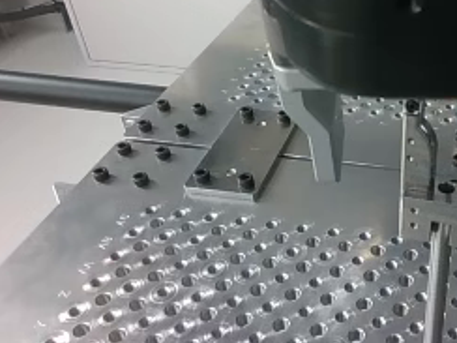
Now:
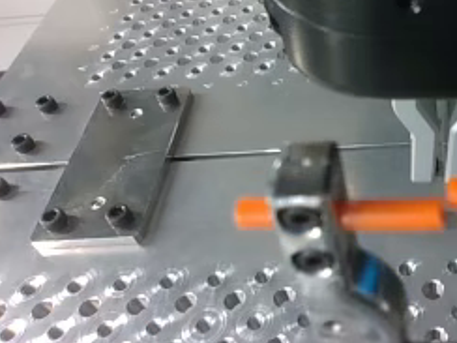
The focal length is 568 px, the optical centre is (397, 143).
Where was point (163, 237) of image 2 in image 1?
[270, 200]
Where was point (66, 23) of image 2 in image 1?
[215, 61]
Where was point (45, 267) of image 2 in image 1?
[191, 204]
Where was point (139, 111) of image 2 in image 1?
[263, 123]
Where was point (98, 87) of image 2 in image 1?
[235, 104]
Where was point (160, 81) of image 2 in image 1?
[277, 108]
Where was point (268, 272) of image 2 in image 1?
[337, 231]
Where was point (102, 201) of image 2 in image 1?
[233, 171]
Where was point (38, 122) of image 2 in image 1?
[191, 120]
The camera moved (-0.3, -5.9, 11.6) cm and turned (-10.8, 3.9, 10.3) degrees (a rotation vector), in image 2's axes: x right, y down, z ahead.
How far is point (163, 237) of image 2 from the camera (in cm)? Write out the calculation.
Same point in image 1: (270, 200)
Lens distortion: small
Corrected for the turn = (270, 200) rotated by (10.8, -3.9, -10.3) degrees = (232, 119)
Shift in y = 119 - 237 = -118 px
Pixels from centre = 119 - 143 = -24 px
Depth = (focal length · move down - pixels from centre · move ahead) / shift = (568 · (-5.9) - (-24) · 11.6) / (-118) = (-3351.2 - (-278.4)) / (-118) = -3072.8 / (-118) = 26.0 cm
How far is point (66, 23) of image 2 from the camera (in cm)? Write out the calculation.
Same point in image 1: (215, 61)
Lens distortion: small
Corrected for the turn = (215, 61) rotated by (10.8, -3.9, -10.3) degrees = (140, -15)
Shift in x = 140 - 66 = 74 px
Pixels from centre = 140 - 397 = -257 px
Depth = (focal length · move right - pixels from centre · move ahead) / shift = (568 · (-0.3) - (-257) · 11.6) / 74 = (-170.4 - (-2981.2)) / 74 = 2810.8 / 74 = 38.0 cm
